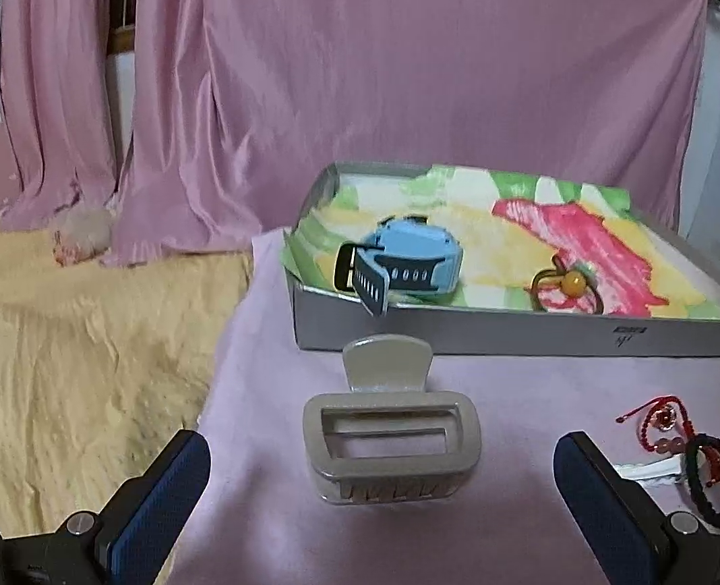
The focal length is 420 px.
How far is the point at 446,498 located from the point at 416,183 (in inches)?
12.61

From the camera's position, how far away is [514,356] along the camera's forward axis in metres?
0.21

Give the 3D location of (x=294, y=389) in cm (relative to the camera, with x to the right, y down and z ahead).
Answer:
(-3.0, 4.4, 18.4)

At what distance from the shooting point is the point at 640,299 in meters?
0.27

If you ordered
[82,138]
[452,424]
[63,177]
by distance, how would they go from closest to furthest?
[452,424] < [82,138] < [63,177]

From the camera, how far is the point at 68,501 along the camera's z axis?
0.34 metres

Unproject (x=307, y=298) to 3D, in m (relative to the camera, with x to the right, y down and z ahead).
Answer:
(-0.025, 0.003, 0.193)

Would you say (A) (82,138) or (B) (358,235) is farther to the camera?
(A) (82,138)

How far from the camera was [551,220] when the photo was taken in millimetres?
375

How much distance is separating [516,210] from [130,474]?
1.586 feet

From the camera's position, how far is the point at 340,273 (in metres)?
0.20

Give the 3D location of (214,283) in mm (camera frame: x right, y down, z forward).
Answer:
(-242, -18, 664)

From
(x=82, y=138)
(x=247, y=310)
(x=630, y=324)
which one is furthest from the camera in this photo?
(x=82, y=138)

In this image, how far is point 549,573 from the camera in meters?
0.11

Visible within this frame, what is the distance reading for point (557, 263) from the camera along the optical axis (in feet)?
1.01

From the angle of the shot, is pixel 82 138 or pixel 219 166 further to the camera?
pixel 82 138

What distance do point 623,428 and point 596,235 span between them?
255 millimetres

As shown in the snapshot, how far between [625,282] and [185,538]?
0.34 m

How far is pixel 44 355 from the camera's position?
534 millimetres

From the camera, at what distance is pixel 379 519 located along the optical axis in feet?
0.43

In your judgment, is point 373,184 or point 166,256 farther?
point 166,256

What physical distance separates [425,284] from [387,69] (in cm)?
83.2

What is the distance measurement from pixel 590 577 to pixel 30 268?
124.9 centimetres
